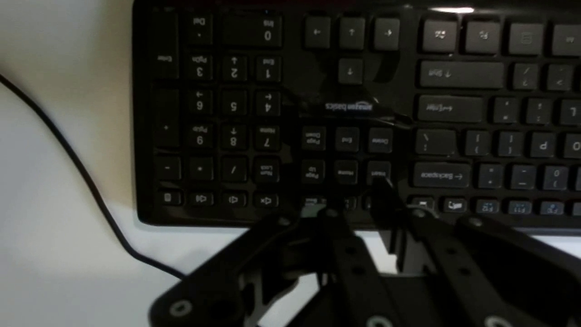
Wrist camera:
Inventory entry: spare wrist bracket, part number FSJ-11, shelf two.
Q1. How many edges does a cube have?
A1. A cube has twelve edges.

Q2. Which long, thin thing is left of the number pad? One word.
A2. Cable

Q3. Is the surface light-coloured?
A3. Yes, it's pale.

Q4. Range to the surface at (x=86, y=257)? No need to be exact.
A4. Around 23 cm.

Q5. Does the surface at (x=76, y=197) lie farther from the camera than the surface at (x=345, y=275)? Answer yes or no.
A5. yes

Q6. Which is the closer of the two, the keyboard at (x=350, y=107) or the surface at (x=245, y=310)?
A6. The surface at (x=245, y=310) is closer.

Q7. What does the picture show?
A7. A black keyboard lies upside down to the camera on a pale surface, with a dark gripper in front of it and a black cable to the left.

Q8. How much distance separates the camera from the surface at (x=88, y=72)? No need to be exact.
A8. Approximately 20 cm.

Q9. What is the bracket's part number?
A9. The bracket's part number is FSJ-11.

